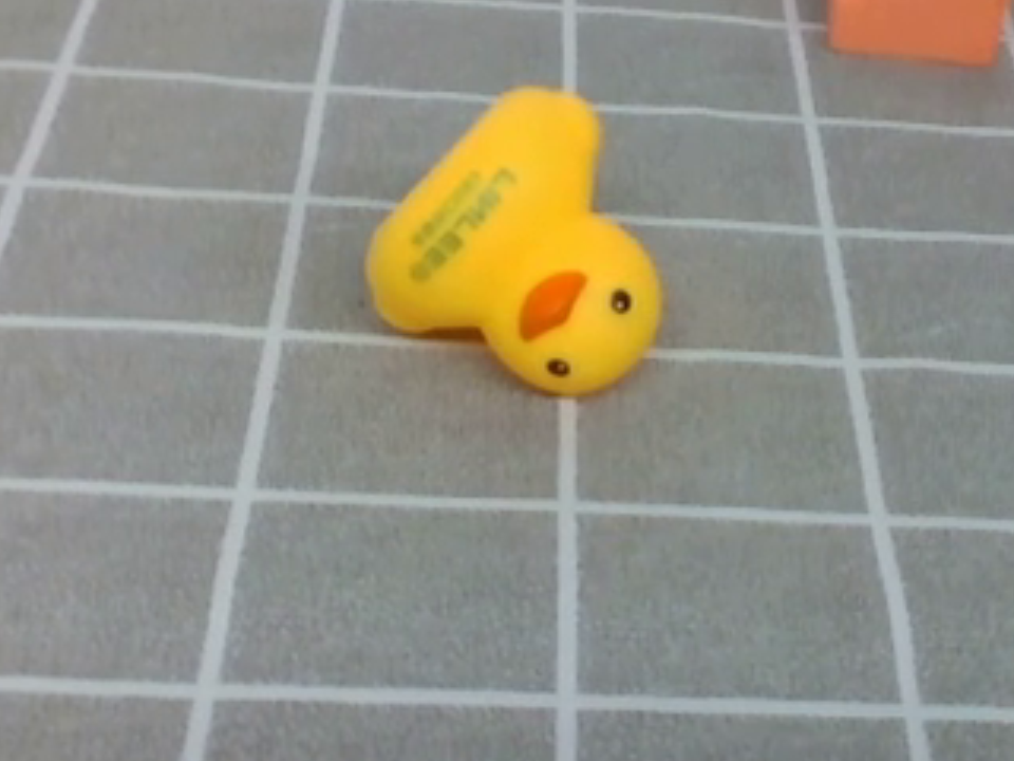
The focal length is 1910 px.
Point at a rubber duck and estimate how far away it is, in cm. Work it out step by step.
Location: (514, 252)
Edges: (437, 165), (635, 362)
Size in pixels = √((635 − 437)² + (362 − 165)²) = 279 px
Physical size ≈ 4.9 cm
Depth = focal length × physical size ÷ size in pixels = 1910 × 4.9 ÷ 279 = 33.5 cm
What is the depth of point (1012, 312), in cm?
37.2
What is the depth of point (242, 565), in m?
0.301
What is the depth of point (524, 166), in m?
0.329
